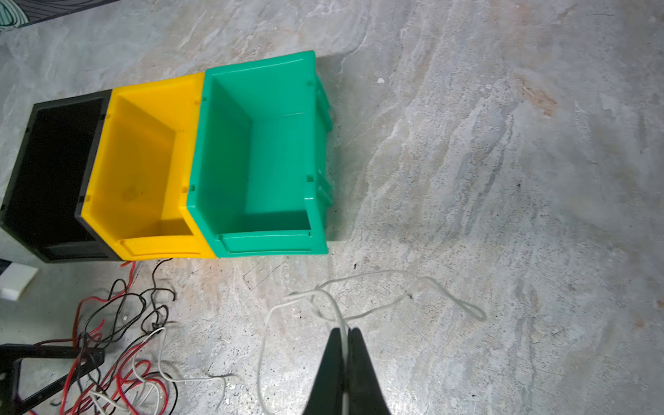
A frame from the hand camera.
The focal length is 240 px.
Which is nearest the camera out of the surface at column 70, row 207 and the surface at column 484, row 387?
the surface at column 484, row 387

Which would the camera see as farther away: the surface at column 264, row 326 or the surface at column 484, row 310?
the surface at column 264, row 326

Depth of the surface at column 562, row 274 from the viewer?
209 millimeters

